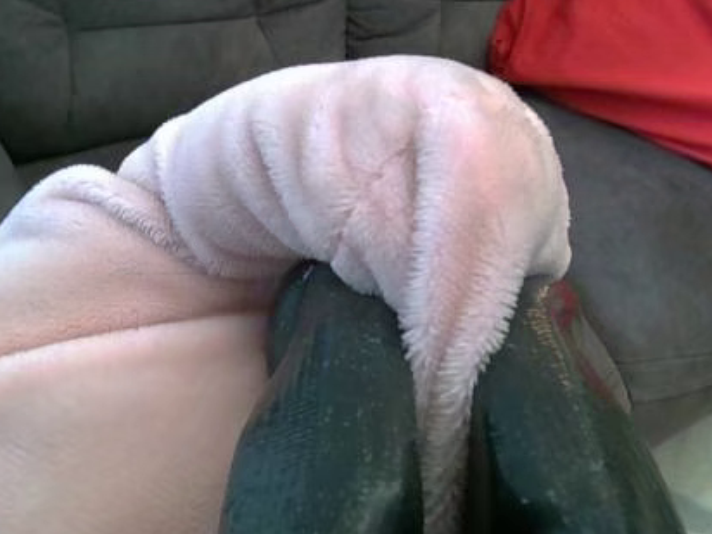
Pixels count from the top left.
How far from the camera would you say pixel (432, 106) is?
7.5 cm.
If I'm looking through this camera, how far away is pixel (365, 161)?
Somewhere near 7.6 cm.
Which object has the greater depth, pixel (308, 82) or pixel (607, 133)?
Pixel (607, 133) sits farther back.
Need depth of pixel (443, 114) from the camera.
About 7.4 cm.
Is pixel (699, 109) further away from the camera than pixel (234, 251)? Answer yes or no.
Yes.
Any idea how far pixel (432, 106) is from pixel (607, 133)?
It's about 94.2 cm.
